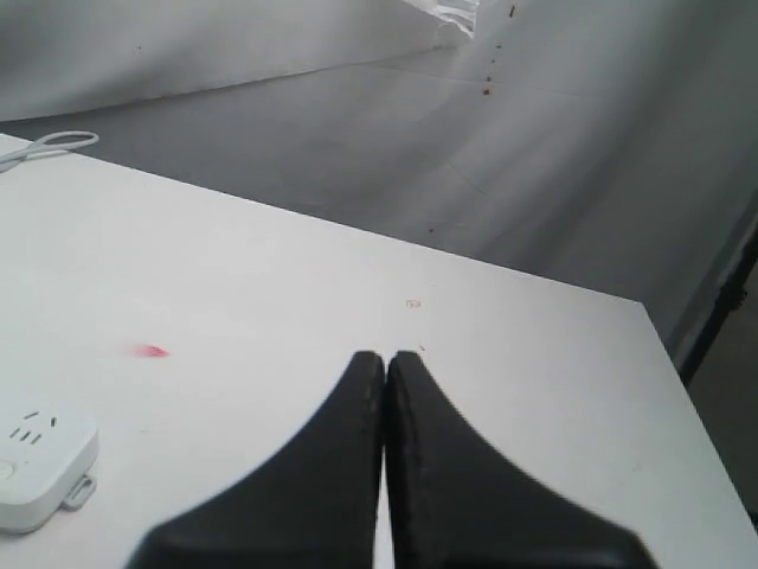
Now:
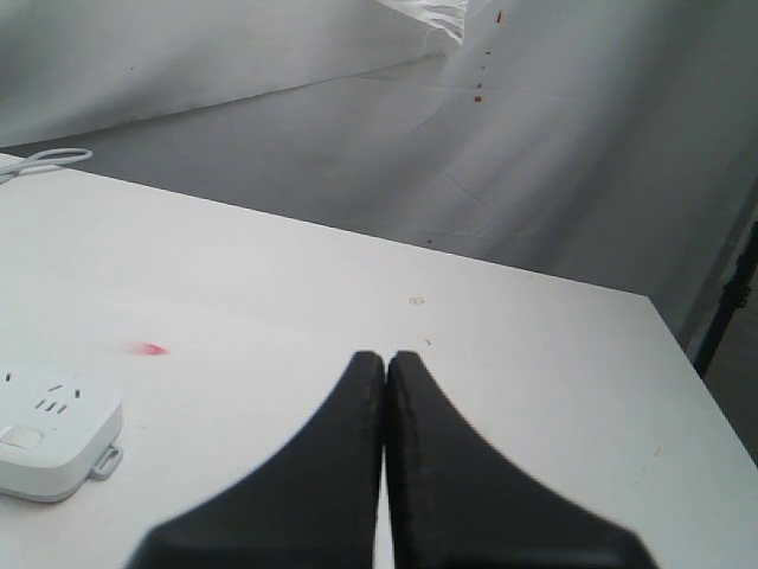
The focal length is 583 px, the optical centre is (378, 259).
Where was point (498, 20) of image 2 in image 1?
[510, 15]
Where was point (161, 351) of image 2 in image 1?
[162, 353]
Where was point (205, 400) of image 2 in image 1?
[203, 403]
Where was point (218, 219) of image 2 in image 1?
[221, 211]
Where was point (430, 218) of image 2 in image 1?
[433, 209]
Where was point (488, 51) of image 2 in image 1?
[498, 45]
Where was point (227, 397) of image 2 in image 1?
[225, 401]
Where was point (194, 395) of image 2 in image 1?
[193, 398]
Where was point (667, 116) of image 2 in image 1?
[675, 118]
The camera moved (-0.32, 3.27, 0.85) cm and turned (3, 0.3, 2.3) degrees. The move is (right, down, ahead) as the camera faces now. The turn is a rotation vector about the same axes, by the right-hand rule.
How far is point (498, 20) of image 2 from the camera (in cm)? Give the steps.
Same point in image 1: (510, 15)
Lens distortion: small
Without the rotation = (510, 15) rotated by (-3, -0.3, -2.3) degrees = (495, 45)
Disparity in y = 45 − 20 = 25 px
Pixels from centre = 45 − 259 = -214 px
Depth = (focal length × move down − pixels from centre × move ahead) ÷ disparity = (583 × 3.27 − (-214) × 0.85) ÷ 25 = (1906.41 − (-181.9)) ÷ 25 = 2088.31 ÷ 25 = 83.5 cm
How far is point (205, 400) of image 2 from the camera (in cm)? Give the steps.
Same point in image 1: (203, 403)
Lens distortion: small
Without the rotation = (203, 403) rotated by (-3, -0.3, -2.3) degrees = (204, 443)
Disparity in y = 443 − 400 = 43 px
Pixels from centre = 443 − 259 = 184 px
Depth = (focal length × move down − pixels from centre × move ahead) ÷ disparity = (583 × 3.27 − 184 × 0.85) ÷ 43 = (1906.41 − 156.4) ÷ 43 = 1750.01 ÷ 43 = 40.7 cm
